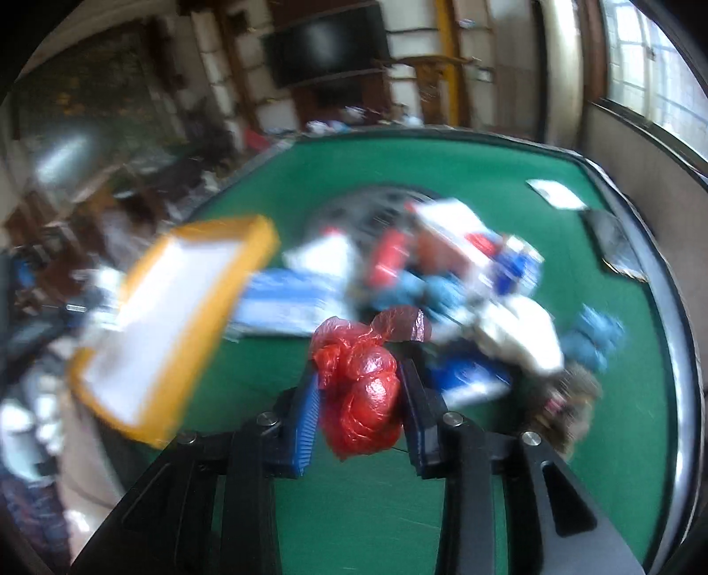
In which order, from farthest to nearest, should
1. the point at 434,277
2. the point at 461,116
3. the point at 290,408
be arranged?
the point at 461,116 → the point at 434,277 → the point at 290,408

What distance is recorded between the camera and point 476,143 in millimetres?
524

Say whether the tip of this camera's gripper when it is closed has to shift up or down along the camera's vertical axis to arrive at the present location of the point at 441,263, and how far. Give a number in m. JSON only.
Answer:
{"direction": "up", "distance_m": 0.067}

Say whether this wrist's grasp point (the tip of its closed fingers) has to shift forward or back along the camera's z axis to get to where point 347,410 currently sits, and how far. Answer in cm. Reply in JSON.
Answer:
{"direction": "back", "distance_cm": 3.6}

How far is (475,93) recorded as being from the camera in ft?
5.021

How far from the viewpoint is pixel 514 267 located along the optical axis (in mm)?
208

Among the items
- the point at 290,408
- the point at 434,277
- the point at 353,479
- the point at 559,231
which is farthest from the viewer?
the point at 559,231

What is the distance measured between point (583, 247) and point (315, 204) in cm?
40.6

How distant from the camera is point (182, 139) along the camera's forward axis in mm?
2451

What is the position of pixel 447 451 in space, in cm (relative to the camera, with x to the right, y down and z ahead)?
(2.6, 4.3, 6.6)

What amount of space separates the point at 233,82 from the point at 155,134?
3.598 ft

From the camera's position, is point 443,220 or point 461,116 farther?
point 461,116

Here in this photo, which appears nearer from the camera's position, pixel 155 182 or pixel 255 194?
pixel 255 194

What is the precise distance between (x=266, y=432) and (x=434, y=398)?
0.055 m

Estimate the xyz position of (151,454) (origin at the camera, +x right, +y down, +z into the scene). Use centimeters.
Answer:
(-19.7, 14.8, 17.6)

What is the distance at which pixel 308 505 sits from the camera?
0.489ft

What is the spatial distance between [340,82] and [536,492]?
273.5 centimetres

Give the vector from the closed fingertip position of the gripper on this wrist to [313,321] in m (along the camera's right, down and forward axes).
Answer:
(-0.038, -0.018, 0.101)

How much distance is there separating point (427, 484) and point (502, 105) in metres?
2.395

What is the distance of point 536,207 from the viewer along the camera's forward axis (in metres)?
0.332

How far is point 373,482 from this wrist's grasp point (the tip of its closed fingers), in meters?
0.092

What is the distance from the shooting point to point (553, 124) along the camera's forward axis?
1186mm

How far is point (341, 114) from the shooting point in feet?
7.084

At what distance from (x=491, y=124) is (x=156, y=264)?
2.356 m

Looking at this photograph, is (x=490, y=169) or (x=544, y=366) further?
(x=490, y=169)

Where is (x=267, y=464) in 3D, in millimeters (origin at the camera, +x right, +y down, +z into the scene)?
(-24, 44, 60)

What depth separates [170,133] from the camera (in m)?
2.261
